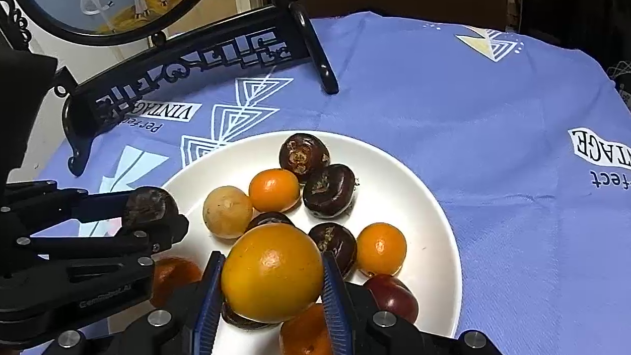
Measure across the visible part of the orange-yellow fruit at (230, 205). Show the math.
Actual span ~ 3.9 cm
Edge pixels: (213, 234), (240, 189)
Span in pixels = sqrt((240 - 213)**2 + (234 - 189)**2) = 52 px
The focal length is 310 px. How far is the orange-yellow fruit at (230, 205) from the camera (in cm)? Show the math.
Distance = focal length * actual span / span in pixels = 310 * 3.9 / 52 = 23.2 cm
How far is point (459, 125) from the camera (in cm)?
26.0
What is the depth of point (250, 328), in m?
0.198
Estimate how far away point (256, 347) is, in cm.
19.1
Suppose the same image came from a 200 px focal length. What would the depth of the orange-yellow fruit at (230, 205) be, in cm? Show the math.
Distance = focal length * actual span / span in pixels = 200 * 3.9 / 52 = 15.0 cm
